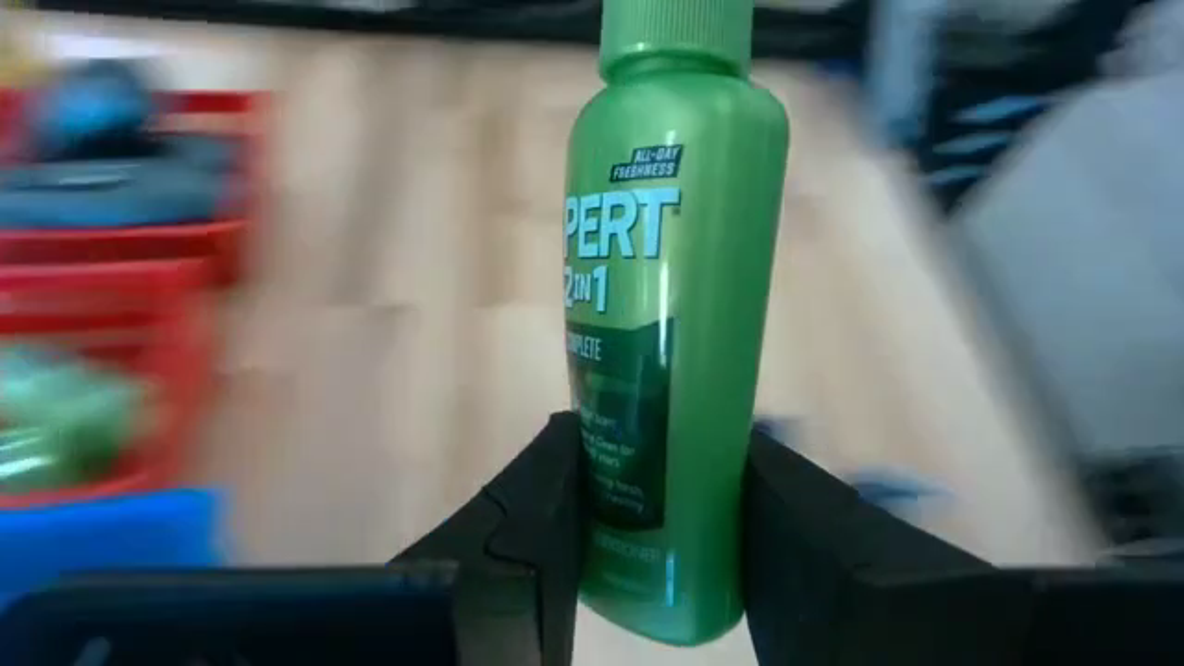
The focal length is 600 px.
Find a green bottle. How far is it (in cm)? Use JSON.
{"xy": [679, 135], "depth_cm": 7.8}
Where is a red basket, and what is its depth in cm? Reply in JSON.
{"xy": [117, 311], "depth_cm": 30.4}
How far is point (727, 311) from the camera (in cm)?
8.2
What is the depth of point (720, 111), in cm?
7.8
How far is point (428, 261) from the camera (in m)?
0.36
